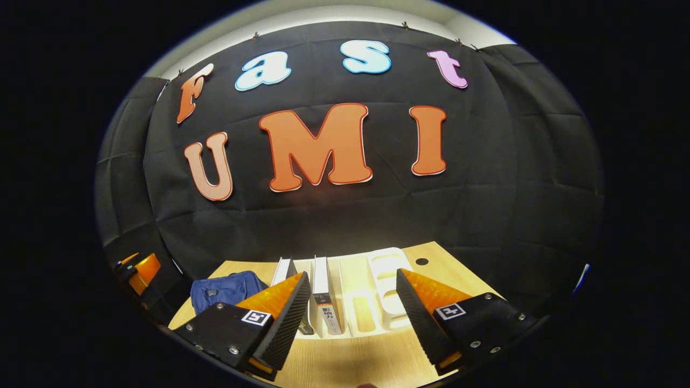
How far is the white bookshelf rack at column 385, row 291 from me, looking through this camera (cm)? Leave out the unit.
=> 33.2
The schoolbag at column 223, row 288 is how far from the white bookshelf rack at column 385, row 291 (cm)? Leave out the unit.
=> 50.8
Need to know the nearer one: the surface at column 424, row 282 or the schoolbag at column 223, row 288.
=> surface at column 424, row 282
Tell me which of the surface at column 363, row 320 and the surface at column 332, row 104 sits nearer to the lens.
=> surface at column 363, row 320
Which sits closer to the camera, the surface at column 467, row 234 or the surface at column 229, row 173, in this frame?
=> surface at column 229, row 173
